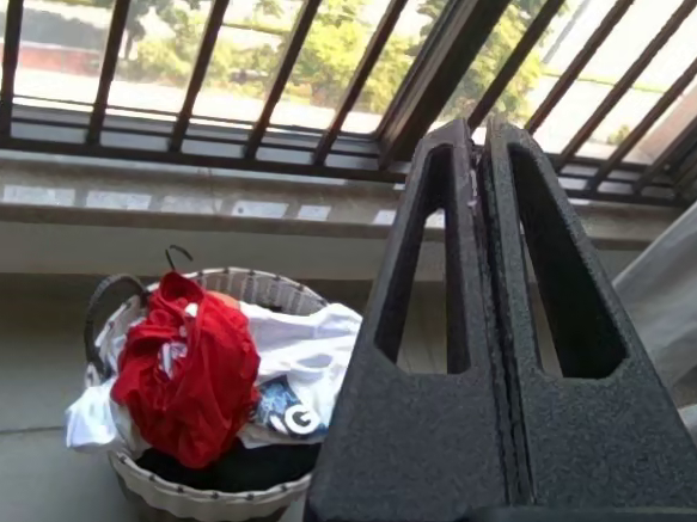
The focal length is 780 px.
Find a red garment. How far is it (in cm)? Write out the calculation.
Pixel: (190, 407)
Opposite edges: (148, 442), (230, 304)
Apparent size = sqrt((230 - 148)^2 + (442 - 304)^2) = 161 px
Real size ≈ 20.0 cm
Depth = focal length * real size / apparent size = 780 * 20.0 / 161 = 96.9 cm
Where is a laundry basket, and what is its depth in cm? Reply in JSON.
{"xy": [216, 521], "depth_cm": 103.3}
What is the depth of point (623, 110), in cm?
172.6
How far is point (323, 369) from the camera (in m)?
1.130
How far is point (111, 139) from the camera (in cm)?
135.4
